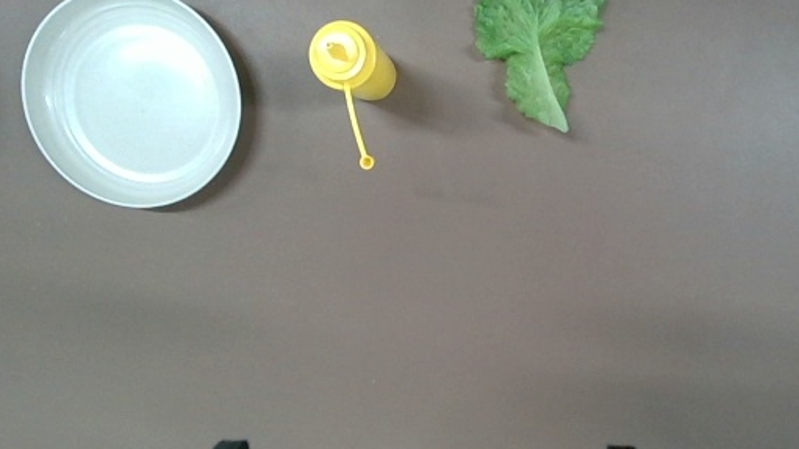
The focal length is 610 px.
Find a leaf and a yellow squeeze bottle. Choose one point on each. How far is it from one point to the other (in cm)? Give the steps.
Leaf: at (540, 5), depth ≈ 54.3 cm
Yellow squeeze bottle: at (349, 63), depth ≈ 41.9 cm
Gap in the image plane ≈ 17.0 cm
Depth gap = 54.3 − 41.9 = 12.4 cm
Straight-line distance = √(gap in the image plane² + depth gap²) = √(17.0² + 12.4²) = 21.0 cm
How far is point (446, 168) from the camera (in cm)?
58.2
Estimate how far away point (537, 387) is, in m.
0.617
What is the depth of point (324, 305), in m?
0.605
